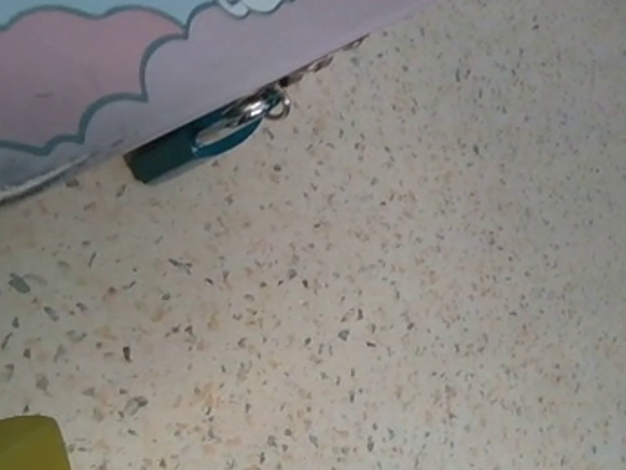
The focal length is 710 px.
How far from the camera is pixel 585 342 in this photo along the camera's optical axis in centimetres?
32.1

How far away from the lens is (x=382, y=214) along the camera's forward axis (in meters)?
0.240

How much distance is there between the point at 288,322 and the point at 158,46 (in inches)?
4.66

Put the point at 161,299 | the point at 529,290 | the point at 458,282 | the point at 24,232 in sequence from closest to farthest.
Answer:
the point at 24,232
the point at 161,299
the point at 458,282
the point at 529,290

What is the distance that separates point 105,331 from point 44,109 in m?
0.090

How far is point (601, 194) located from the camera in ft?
1.188

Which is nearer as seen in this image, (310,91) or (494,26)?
(310,91)

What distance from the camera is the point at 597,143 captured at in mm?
370

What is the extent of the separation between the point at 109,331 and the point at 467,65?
7.61 inches

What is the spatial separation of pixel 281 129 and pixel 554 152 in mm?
174

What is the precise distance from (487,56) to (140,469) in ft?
0.740

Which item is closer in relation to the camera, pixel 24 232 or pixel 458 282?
pixel 24 232

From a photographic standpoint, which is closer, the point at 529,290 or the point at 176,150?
the point at 176,150

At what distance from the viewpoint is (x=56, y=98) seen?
8.8cm

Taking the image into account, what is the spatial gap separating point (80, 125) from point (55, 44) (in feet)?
0.035

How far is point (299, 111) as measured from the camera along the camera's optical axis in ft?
0.726

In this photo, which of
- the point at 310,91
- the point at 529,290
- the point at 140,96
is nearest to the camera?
the point at 140,96

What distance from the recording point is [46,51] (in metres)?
0.088

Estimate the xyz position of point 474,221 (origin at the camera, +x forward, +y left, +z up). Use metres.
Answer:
(0.277, -0.065, 0.005)

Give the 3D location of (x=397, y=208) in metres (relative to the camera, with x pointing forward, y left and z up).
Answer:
(0.245, -0.030, 0.009)

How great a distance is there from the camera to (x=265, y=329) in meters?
0.198

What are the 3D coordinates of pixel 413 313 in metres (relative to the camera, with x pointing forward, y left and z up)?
(0.241, -0.035, -0.027)

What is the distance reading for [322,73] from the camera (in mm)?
232
